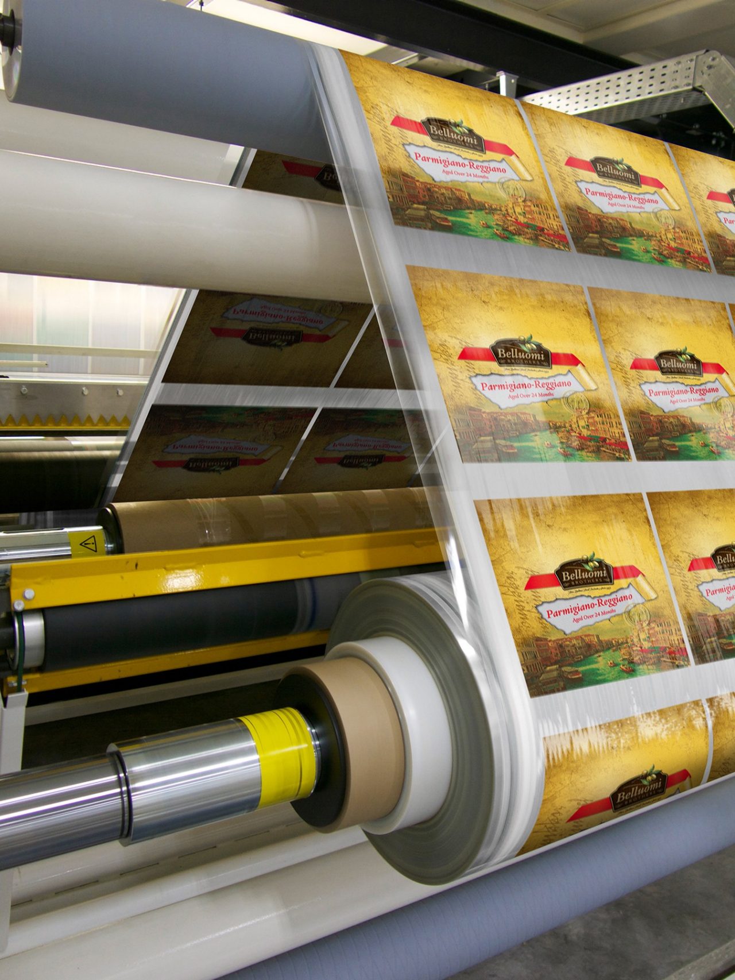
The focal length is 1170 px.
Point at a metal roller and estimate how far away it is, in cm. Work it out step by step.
Location: (175, 620)
Endpoints: (16, 644), (358, 582)
Size in the image = √((358 - 16)² + (644 - 582)²) = 348 px
Real size ≈ 41.4 cm
Distance = focal length × real size / size in the image = 1170 × 41.4 / 348 = 139.2 cm
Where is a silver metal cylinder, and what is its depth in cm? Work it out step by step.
Location: (188, 778)
Endpoints: (127, 794), (257, 756)
Size in the image = √((257 - 127)² + (794 - 756)²) = 135 px
Real size ≈ 10.4 cm
Distance = focal length × real size / size in the image = 1170 × 10.4 / 135 = 90.1 cm
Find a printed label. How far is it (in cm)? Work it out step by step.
Location: (518, 369)
Endpoints: (417, 266), (604, 460)
Size in the image = √((604 - 417)² + (460 - 266)²) = 269 px
Real size ≈ 23.8 cm
Distance = focal length × real size / size in the image = 1170 × 23.8 / 269 = 103.5 cm
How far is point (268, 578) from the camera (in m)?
1.452
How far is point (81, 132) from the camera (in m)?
1.395
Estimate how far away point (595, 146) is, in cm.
122.1
